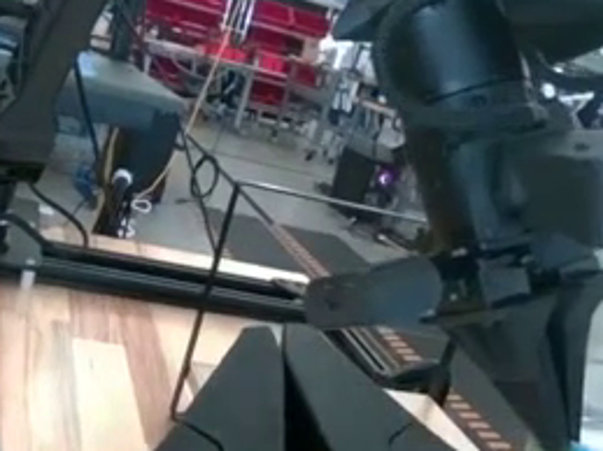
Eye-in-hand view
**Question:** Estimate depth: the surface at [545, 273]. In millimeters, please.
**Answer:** 333 mm

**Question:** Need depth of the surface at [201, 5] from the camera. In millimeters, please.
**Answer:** 4512 mm

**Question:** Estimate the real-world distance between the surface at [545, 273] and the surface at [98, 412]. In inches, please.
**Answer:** 12.7 in

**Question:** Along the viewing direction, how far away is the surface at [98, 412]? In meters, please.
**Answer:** 0.514 m

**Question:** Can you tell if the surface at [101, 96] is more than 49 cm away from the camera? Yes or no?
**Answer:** yes

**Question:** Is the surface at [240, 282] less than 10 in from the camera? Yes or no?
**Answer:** no

